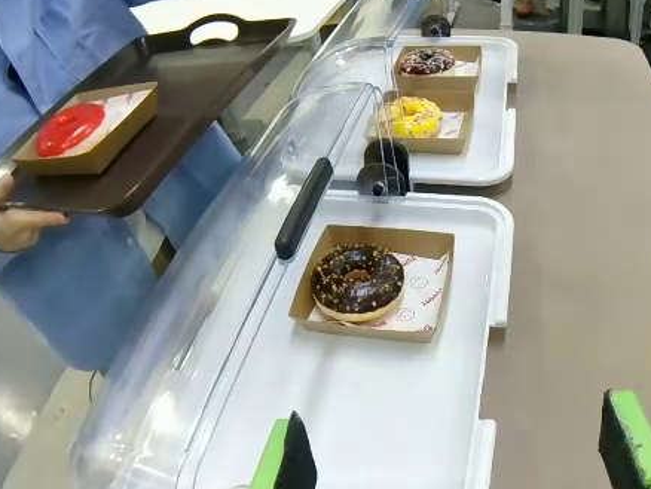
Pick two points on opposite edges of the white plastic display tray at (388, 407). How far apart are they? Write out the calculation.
True span ≈ 23.4 cm
Opposite edges: (220, 383), (477, 409)
Apparent span = √((477 − 220)² + (409 − 383)²) = 258 px
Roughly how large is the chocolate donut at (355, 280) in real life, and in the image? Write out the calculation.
True span ≈ 9.5 cm
Opposite edges: (311, 283), (403, 283)
Apparent span = 403 − 311 = 92 px
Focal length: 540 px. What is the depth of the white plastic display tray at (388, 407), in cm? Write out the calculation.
Distance = focal length × true span ÷ apparent span = 540 × 23.4 ÷ 258 = 49.0 cm
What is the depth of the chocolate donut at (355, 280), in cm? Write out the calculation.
Distance = focal length × true span ÷ apparent span = 540 × 9.5 ÷ 92 = 55.8 cm
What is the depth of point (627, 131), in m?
0.82
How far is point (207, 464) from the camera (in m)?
0.41
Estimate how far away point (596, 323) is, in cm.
55.0
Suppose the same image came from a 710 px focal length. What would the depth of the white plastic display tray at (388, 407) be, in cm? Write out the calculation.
Distance = focal length × true span ÷ apparent span = 710 × 23.4 ÷ 258 = 64.4 cm
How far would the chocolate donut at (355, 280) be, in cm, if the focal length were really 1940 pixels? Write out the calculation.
Distance = focal length × true span ÷ apparent span = 1940 × 9.5 ÷ 92 = 200.3 cm
